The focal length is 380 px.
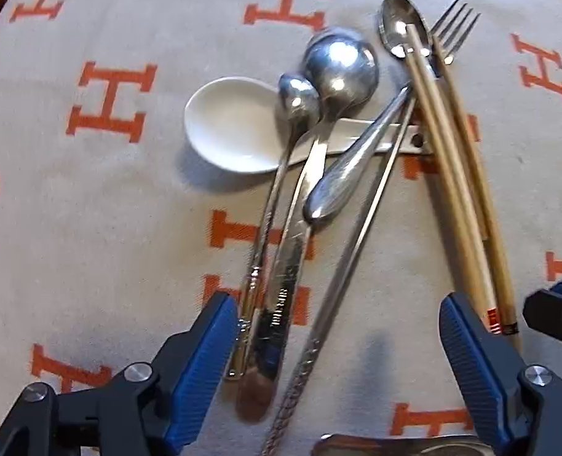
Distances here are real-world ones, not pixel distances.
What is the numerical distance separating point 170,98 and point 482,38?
7.56 inches

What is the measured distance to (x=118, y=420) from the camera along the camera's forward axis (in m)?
0.067

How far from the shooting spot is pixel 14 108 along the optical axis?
0.173 metres

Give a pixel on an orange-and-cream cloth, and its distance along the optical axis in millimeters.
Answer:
(102, 254), 161 millimeters

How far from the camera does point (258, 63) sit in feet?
0.597

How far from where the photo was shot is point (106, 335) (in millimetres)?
155

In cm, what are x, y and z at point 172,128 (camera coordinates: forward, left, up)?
(17.4, 5.3, 4.7)

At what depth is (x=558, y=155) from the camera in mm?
181

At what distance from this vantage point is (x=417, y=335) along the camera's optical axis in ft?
0.527

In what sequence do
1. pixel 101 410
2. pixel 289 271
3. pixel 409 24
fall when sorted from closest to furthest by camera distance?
pixel 101 410 → pixel 289 271 → pixel 409 24

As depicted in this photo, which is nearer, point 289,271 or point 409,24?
point 289,271

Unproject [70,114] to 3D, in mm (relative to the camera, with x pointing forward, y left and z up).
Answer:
(173, 114, 58)

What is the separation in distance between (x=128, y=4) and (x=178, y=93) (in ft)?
0.262

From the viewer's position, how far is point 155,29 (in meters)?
0.184

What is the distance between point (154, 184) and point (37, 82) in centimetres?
10.6

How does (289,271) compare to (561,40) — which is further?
(561,40)

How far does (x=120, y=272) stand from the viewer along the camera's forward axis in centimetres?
16.0

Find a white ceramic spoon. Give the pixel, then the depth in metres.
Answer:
(232, 125), 0.156 metres

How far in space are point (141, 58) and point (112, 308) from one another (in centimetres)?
12.8

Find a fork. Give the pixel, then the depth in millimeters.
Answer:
(453, 27), 194 millimeters
